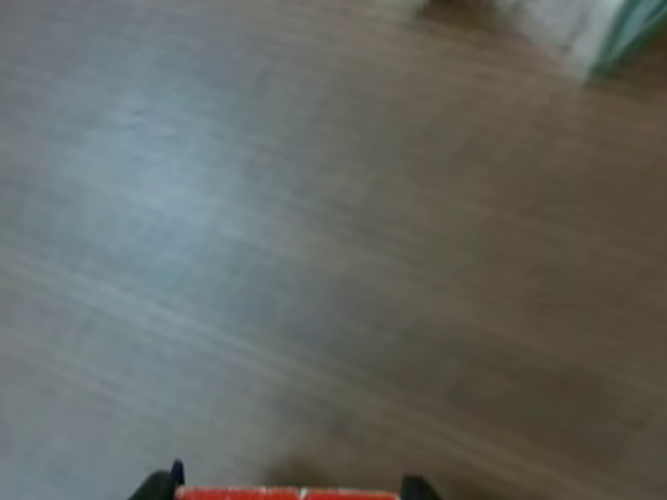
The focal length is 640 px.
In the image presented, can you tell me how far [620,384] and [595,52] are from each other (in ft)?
0.167

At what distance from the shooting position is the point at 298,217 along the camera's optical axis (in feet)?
0.380

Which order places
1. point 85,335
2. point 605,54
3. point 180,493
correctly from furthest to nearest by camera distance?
point 85,335 → point 605,54 → point 180,493

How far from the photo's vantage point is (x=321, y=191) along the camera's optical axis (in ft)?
0.379

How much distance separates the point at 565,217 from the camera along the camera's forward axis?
10.7 cm

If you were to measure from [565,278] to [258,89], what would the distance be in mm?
64

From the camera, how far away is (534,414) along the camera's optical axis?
10.3 cm

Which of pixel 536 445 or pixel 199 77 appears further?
pixel 199 77

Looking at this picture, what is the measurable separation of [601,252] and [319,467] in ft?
0.191

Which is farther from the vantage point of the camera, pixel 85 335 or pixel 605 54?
pixel 85 335

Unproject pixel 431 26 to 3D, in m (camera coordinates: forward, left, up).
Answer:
(0.116, -0.017, 0.040)

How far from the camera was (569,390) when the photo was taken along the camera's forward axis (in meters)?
0.103

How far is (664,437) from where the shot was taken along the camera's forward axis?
9.9 cm

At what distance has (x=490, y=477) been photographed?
103 millimetres

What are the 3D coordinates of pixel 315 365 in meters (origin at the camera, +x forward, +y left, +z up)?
(0.111, 0.003, -0.020)

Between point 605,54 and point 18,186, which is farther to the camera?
point 18,186

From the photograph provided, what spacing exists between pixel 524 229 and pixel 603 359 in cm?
2.4

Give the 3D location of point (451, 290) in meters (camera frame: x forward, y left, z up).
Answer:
(0.109, -0.020, -0.007)

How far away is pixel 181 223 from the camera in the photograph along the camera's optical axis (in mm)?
120

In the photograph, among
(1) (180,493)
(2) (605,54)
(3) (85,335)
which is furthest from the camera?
(3) (85,335)

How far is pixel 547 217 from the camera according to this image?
10.7 cm

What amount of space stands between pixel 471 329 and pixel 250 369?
1.53 inches

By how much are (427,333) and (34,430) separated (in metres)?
0.078
